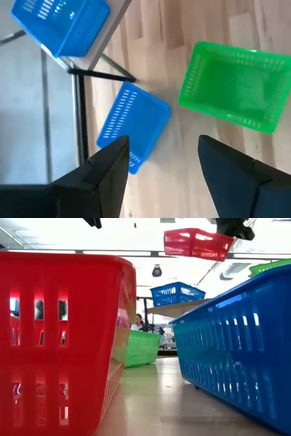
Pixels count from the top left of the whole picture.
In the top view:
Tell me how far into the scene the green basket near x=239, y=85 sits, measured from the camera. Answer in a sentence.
The green basket near x=239, y=85 appears at a camera distance of 34.5 cm.
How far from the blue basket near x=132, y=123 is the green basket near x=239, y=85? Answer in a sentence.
Taking depth into account, the green basket near x=239, y=85 and the blue basket near x=132, y=123 are 23.1 cm apart.
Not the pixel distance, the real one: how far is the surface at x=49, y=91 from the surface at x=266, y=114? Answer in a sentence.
The segment joining the surface at x=49, y=91 and the surface at x=266, y=114 has a length of 192.8 cm.
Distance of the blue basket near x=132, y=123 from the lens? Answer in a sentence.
The photo places the blue basket near x=132, y=123 at a depth of 44.3 cm.
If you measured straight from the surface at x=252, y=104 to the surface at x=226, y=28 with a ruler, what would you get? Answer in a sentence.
The surface at x=252, y=104 and the surface at x=226, y=28 sit about 14.7 cm from each other.
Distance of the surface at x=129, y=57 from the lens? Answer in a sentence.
The photo places the surface at x=129, y=57 at a depth of 45.8 cm.
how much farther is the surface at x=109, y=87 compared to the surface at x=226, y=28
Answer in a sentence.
In this image, the surface at x=109, y=87 is behind the surface at x=226, y=28 by roughly 12.4 cm.
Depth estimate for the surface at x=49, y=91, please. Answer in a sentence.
The camera is separated from the surface at x=49, y=91 by 188.3 cm.
